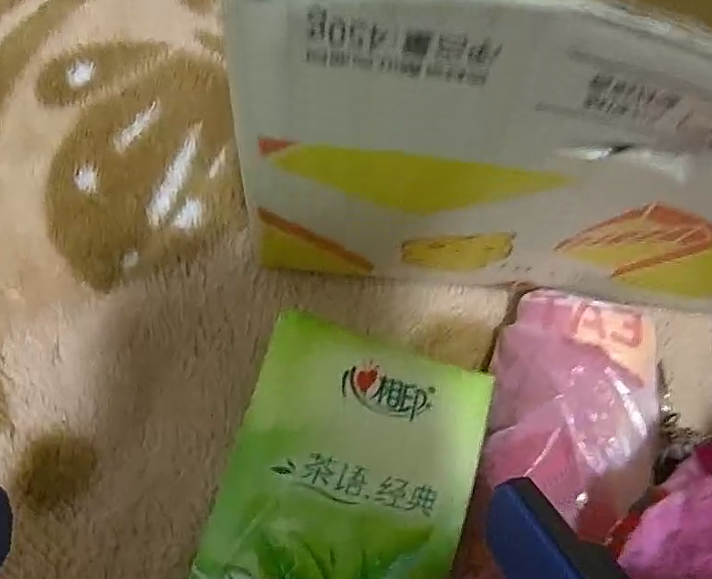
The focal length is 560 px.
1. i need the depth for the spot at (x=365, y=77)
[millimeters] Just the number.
78
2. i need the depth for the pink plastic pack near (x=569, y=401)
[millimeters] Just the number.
132
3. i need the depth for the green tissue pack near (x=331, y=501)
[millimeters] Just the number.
106
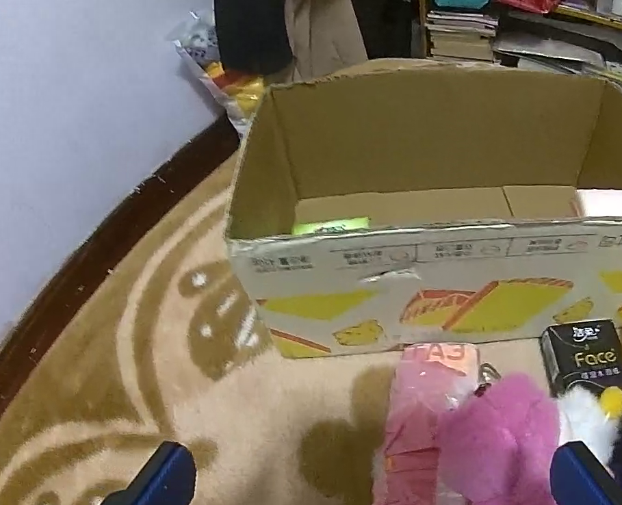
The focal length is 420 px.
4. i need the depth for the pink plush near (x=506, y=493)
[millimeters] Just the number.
133
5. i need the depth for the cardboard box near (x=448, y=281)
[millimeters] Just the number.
193
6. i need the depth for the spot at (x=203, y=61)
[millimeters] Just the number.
1055
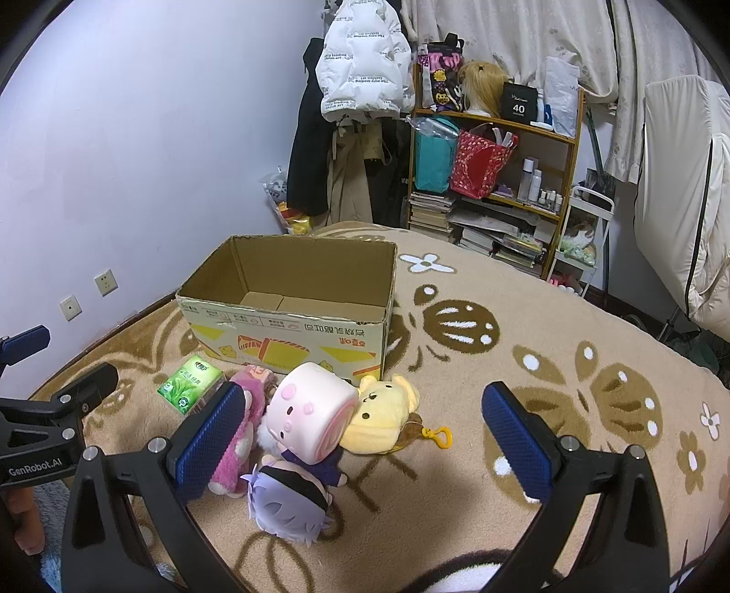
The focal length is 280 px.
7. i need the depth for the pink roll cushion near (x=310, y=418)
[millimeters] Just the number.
191
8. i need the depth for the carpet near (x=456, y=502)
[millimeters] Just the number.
206
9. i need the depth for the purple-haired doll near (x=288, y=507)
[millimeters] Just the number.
170
